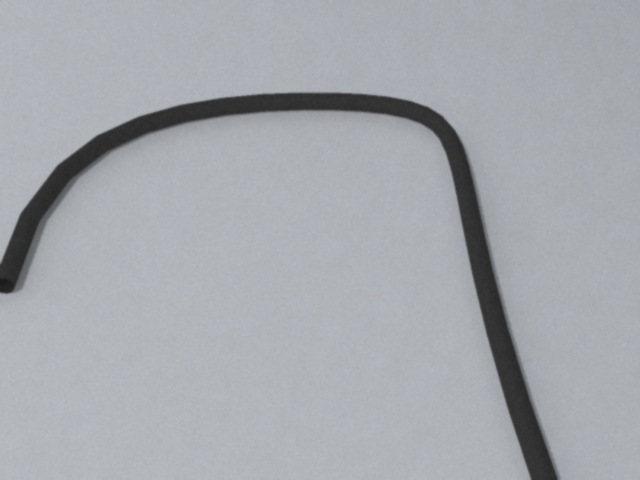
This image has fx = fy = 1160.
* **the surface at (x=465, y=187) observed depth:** 373 millimeters
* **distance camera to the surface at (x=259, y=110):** 410 millimeters
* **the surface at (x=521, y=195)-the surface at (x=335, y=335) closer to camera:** The surface at (x=335, y=335)
